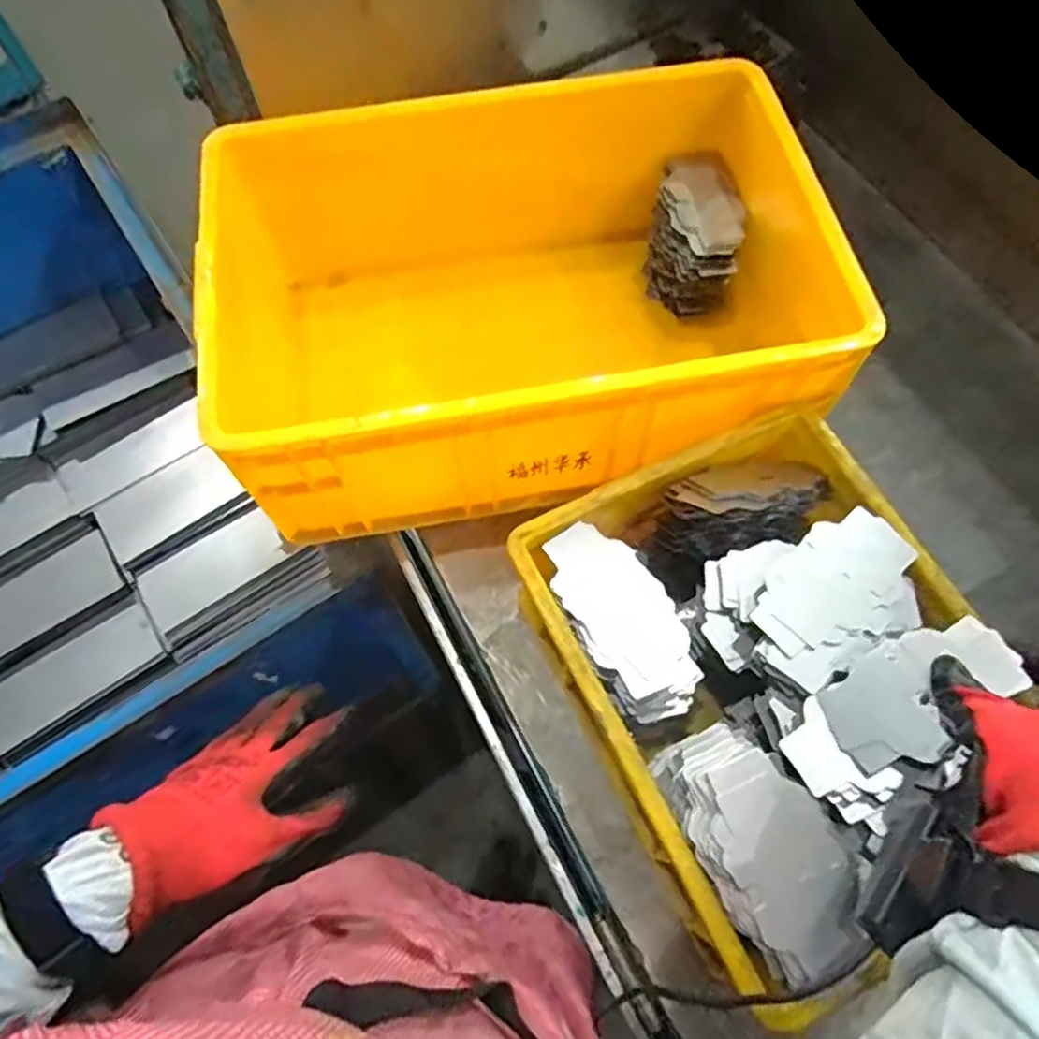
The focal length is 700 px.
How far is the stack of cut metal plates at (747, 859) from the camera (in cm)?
42.4
